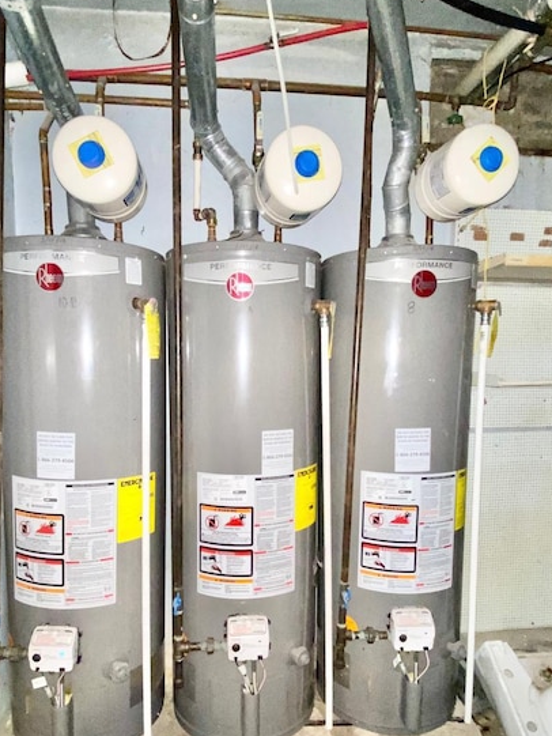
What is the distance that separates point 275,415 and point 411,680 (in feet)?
2.92

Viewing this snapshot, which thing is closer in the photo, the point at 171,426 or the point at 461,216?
the point at 171,426

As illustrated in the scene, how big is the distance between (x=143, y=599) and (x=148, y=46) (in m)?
1.83

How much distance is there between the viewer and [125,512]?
1.38m

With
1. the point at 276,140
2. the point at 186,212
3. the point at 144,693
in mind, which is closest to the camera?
the point at 144,693

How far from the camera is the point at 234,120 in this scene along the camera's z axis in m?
1.90

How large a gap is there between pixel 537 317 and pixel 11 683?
2238 millimetres

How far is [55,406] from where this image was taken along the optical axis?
1.35m

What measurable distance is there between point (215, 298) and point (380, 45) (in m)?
0.75

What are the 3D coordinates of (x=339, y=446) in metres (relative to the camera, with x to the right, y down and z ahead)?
(0.19, 0.25, 1.55)

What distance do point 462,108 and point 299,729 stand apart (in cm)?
222

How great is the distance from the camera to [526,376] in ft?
6.83

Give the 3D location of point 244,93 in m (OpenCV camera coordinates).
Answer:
(-0.12, -0.97, 1.91)

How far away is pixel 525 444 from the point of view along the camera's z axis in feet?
6.86

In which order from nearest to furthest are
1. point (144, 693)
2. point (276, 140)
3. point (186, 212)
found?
point (144, 693), point (276, 140), point (186, 212)

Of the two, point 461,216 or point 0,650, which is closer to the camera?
point 0,650

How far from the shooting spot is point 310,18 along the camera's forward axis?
188cm

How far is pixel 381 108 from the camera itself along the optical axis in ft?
6.49

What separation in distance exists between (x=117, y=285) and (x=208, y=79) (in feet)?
1.93

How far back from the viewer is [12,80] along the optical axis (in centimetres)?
141

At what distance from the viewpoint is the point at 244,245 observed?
141cm

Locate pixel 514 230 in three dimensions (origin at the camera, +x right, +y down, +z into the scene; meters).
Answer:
(0.91, -0.52, 2.05)

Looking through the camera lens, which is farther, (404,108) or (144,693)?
(404,108)
